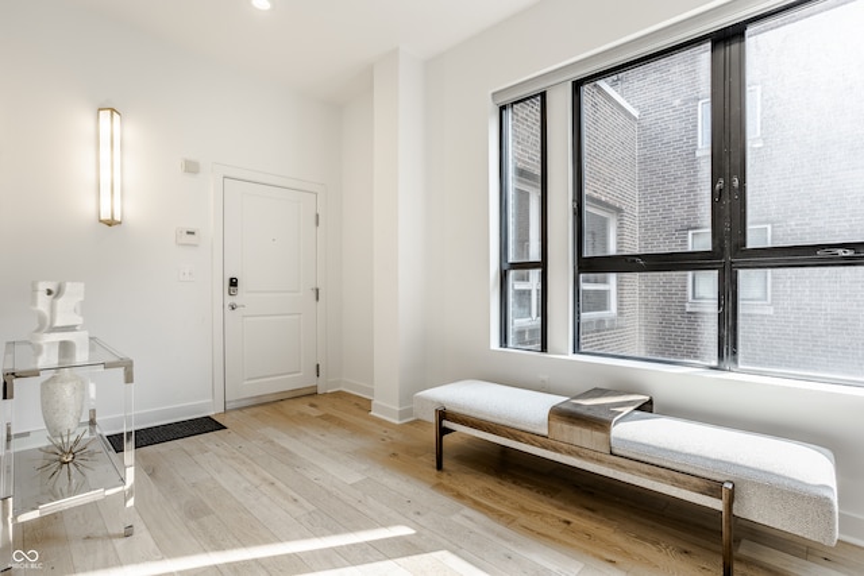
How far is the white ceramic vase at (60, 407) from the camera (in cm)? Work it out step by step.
Opposite edges: (63, 369), (63, 437)
Physical size ≈ 31.5 cm
Size in the image = 437 - 369 = 68 px
Focal length ≈ 430 px
Depth = focal length × physical size / size in the image = 430 × 31.5 / 68 = 199.2 cm
